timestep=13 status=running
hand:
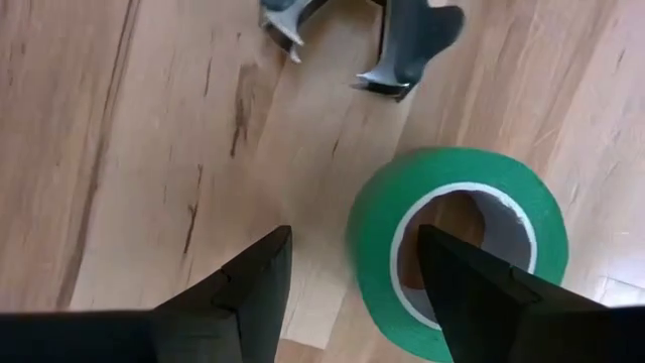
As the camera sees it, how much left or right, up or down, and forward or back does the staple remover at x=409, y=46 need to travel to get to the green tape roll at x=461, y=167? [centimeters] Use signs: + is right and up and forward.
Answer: +1.6, -3.1, +0.6
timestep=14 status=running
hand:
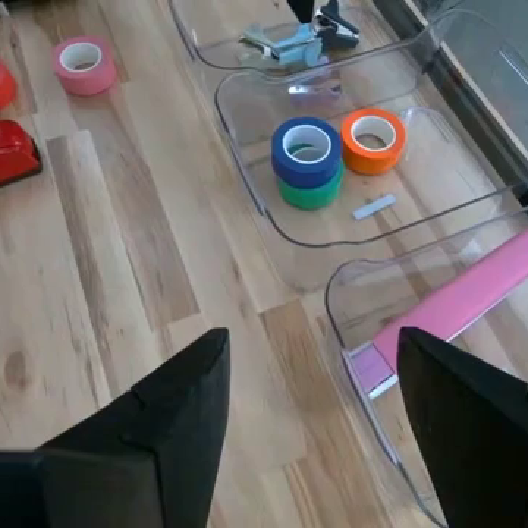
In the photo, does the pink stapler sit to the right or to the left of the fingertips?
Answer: right
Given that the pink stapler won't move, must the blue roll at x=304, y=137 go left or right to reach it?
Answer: right
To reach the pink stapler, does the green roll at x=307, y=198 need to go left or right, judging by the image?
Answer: right
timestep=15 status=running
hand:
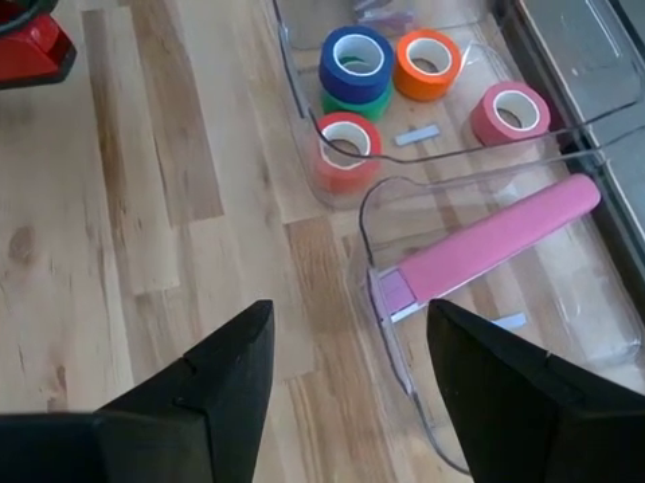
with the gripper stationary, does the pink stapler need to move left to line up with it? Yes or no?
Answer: yes
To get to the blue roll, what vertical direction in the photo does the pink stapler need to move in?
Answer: up
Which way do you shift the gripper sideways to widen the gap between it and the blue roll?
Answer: left
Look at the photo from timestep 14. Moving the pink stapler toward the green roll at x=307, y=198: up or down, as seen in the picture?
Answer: up
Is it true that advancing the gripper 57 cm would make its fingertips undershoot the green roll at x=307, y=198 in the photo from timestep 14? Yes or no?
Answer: no
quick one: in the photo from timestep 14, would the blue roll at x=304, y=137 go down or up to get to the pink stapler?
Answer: down
